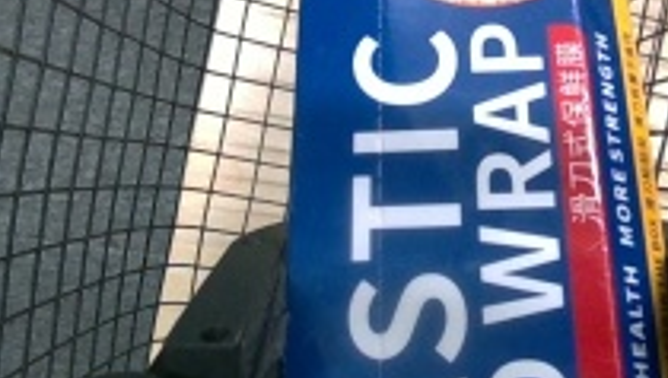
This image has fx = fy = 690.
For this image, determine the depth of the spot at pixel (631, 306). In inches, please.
2.9

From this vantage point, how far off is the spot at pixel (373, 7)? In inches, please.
3.5

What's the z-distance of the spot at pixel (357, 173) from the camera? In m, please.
0.082

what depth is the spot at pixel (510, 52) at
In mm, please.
85

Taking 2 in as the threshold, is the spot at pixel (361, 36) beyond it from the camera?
yes

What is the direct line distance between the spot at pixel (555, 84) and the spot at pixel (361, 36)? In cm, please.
2.5

